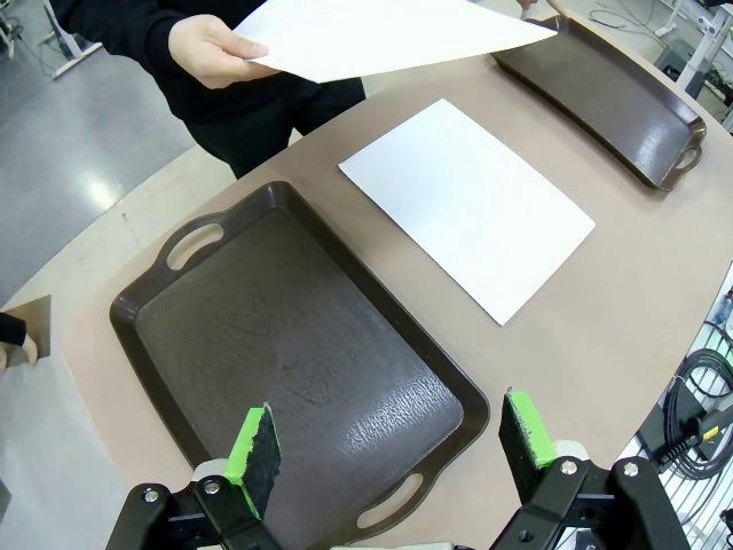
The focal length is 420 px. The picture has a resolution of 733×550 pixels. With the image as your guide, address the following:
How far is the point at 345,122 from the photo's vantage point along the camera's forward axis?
1.919 ft

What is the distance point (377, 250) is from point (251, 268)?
155mm

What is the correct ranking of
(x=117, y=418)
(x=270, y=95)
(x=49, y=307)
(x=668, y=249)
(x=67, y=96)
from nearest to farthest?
(x=117, y=418) < (x=668, y=249) < (x=270, y=95) < (x=49, y=307) < (x=67, y=96)

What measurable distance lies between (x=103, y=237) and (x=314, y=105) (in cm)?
129.9

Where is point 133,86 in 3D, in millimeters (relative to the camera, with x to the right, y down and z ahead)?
(-1349, -1117, 1986)

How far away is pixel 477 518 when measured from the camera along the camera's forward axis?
1.233 ft

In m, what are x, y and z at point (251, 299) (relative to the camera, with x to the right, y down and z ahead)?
(-0.132, 0.027, 0.477)

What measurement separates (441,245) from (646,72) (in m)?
0.595

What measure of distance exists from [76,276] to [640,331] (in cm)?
192.1

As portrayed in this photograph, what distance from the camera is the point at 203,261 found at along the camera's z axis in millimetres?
498

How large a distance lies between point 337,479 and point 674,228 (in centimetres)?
59.0

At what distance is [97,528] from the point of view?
43.35 inches

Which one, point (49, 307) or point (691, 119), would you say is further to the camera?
point (49, 307)

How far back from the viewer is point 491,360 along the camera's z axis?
17.47 inches

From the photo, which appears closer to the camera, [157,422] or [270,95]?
[157,422]

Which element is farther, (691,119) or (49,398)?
(49,398)

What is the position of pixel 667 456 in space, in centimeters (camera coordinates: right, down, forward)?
(48.7, 28.7, 48.8)

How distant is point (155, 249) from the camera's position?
503mm

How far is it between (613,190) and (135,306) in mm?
686

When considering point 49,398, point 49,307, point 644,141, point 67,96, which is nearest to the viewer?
point 644,141

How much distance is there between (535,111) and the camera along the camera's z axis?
0.591 metres

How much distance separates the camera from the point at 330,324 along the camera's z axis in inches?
18.19

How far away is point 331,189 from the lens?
1.762 ft
